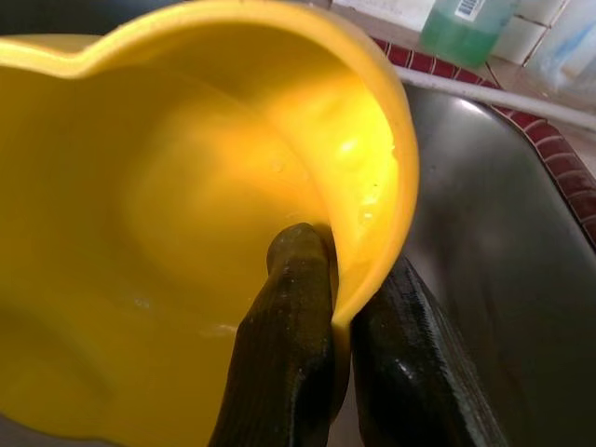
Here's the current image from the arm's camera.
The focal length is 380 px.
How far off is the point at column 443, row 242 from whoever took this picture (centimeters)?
Roughly 31.1 cm from the viewpoint.
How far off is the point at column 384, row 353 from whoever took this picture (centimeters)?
Roughly 5.7 cm from the viewpoint.
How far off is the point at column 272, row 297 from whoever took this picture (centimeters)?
Roughly 6.3 cm from the viewpoint.
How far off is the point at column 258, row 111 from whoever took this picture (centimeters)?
Roughly 8.8 cm from the viewpoint.
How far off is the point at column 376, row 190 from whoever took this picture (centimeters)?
Roughly 6.3 cm from the viewpoint.
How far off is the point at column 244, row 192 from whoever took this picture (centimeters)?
Roughly 10.9 cm from the viewpoint.
